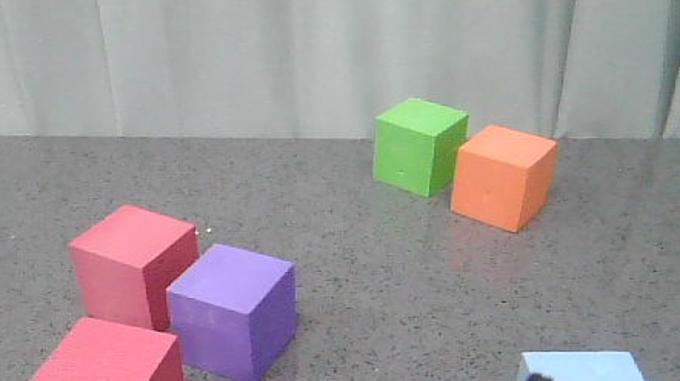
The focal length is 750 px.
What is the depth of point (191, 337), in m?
0.482
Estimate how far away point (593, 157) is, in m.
0.736
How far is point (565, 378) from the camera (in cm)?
40.4
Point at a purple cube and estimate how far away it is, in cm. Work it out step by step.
Position in the image: (231, 306)
Edge pixels: (215, 373), (246, 251)
Apparent span = √((246 − 215)² + (373 − 251)²) = 126 px
Real span ≈ 8.2 cm
Distance = focal length × real span / apparent span = 750 × 8.2 / 126 = 48.8 cm
